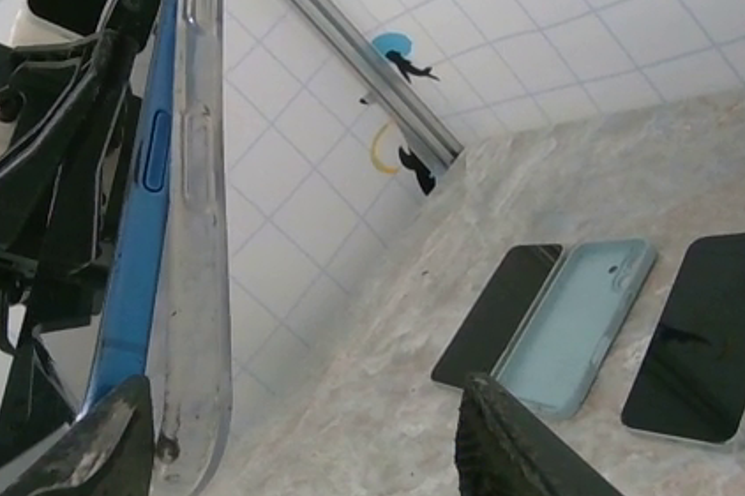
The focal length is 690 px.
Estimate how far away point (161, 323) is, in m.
0.108
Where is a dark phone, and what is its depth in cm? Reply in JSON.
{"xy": [500, 315], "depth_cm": 56.3}
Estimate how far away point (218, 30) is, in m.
0.142
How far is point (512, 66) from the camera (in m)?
0.761
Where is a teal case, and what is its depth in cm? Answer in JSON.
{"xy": [583, 323], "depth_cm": 49.3}
